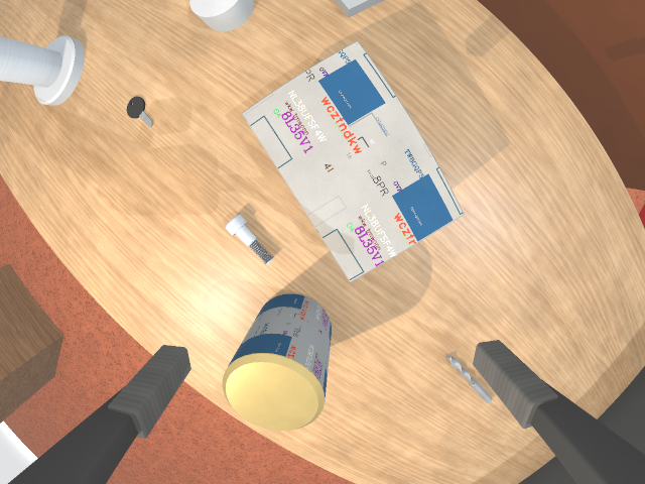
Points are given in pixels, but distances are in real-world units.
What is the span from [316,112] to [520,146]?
0.200 meters

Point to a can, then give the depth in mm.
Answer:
[281, 365], 186 mm

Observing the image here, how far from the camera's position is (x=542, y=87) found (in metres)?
0.226

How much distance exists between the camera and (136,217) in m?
0.287

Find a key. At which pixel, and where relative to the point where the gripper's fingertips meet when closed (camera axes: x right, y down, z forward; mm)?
[138, 110], offset (-191, -175, 157)

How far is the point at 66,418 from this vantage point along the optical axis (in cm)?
149.7

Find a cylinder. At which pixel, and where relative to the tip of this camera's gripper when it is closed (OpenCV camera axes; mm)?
(223, 12), offset (-88, -235, 103)

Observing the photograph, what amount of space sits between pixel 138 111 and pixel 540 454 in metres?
0.729

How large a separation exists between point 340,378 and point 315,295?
0.332ft

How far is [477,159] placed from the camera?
25.0 cm

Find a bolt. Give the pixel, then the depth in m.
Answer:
(247, 237), 0.267 m

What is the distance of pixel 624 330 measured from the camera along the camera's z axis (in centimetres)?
27.6

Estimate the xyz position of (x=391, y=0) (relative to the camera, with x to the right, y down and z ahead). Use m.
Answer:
(0.064, -0.222, 0.221)

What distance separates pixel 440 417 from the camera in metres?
0.319

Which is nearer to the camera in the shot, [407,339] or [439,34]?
[439,34]

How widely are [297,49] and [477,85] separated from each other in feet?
0.542

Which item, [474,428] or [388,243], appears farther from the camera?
[474,428]

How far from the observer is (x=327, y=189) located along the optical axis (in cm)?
19.4

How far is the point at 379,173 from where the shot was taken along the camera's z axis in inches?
7.44

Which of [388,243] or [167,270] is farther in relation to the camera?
[167,270]

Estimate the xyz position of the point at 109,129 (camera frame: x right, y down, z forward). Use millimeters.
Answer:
(-231, -122, 267)

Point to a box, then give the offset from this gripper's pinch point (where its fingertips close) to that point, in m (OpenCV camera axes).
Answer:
[354,160], offset (0.016, -0.092, 0.088)
